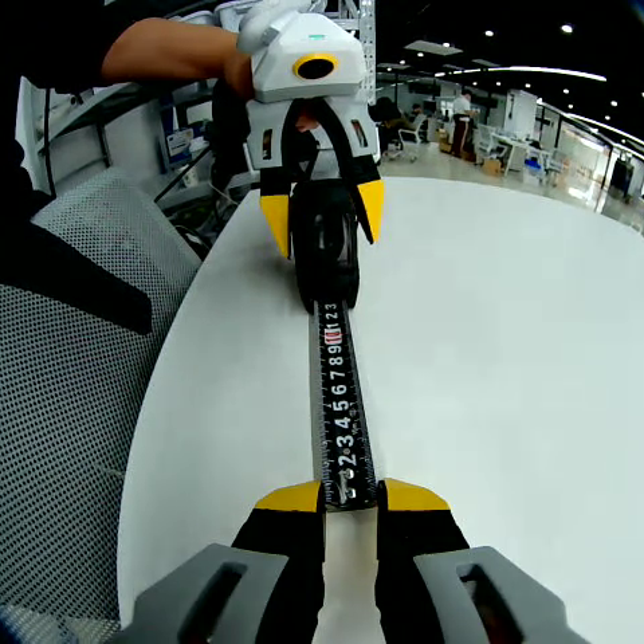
Q: Ignore everything else; how wide is the tape measure at [344, 442]? Use cm. Return JSON.
A: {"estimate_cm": 2.5}
